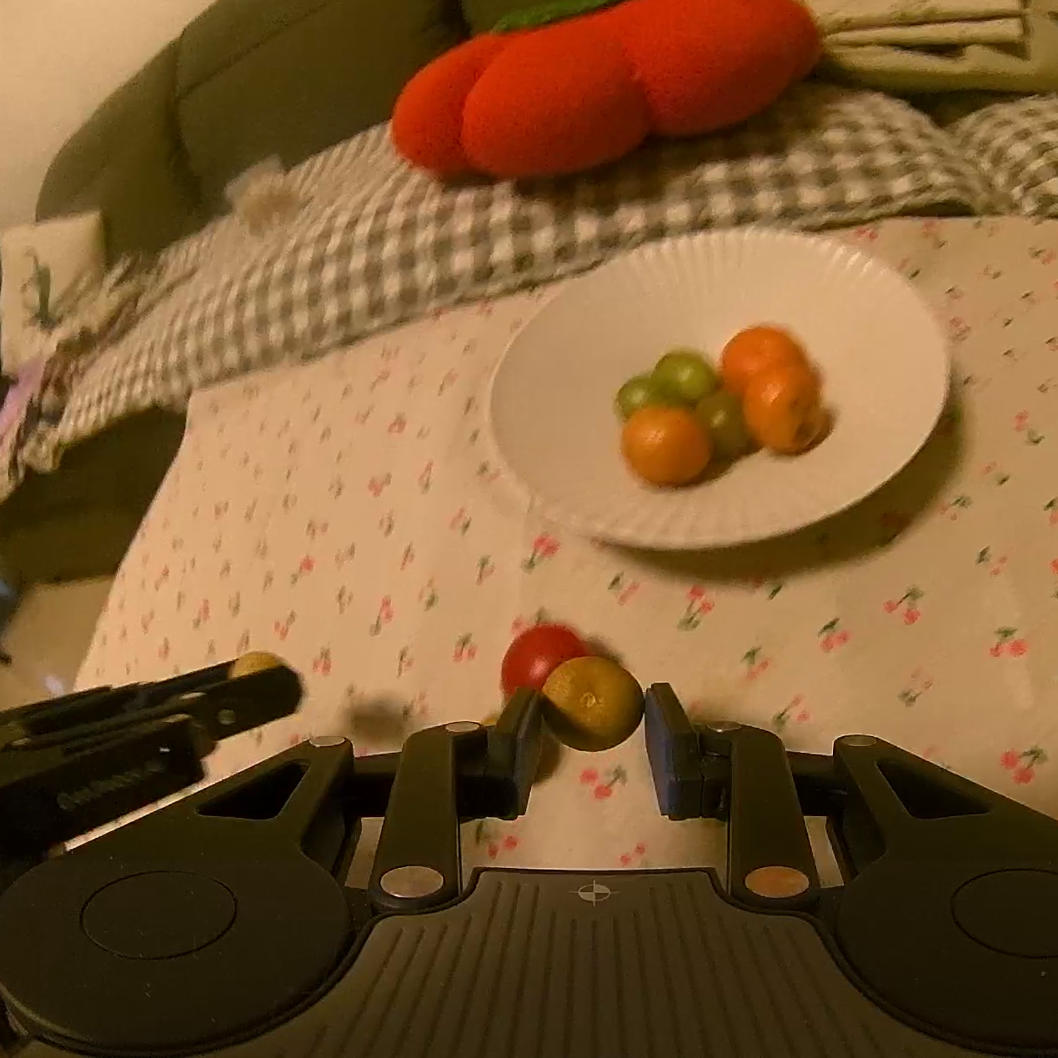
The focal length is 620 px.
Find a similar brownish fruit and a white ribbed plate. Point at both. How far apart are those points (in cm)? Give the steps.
Similar brownish fruit: at (594, 702), depth: about 13.1 cm
White ribbed plate: at (679, 292), depth: about 32.1 cm
Difference in the image plane: about 18.1 cm
Depth difference = 32.1 - 13.1 = 19.0 cm
Total distance = sqrt(difference in the image plane^2 + depth difference^2) = sqrt(18.1^2 + 19.0^2) = 26.2 cm
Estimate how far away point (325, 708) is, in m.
0.27
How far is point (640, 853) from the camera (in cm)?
19.6
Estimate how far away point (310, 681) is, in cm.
28.3
